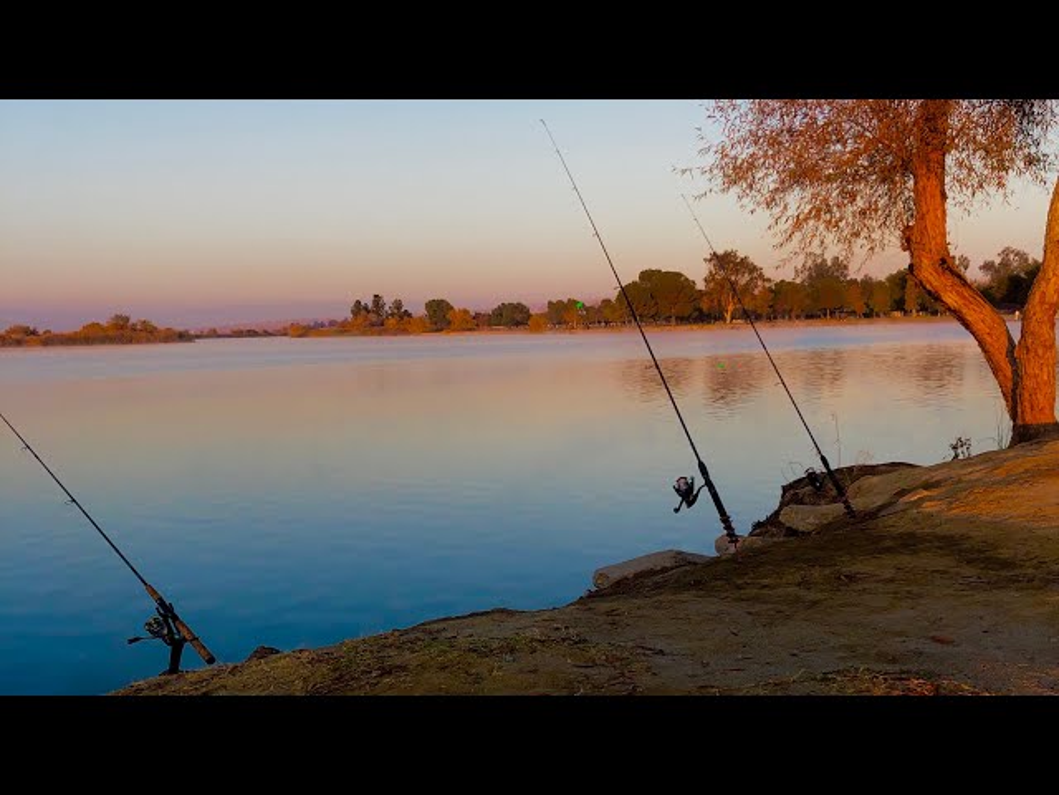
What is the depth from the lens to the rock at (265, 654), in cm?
914.8
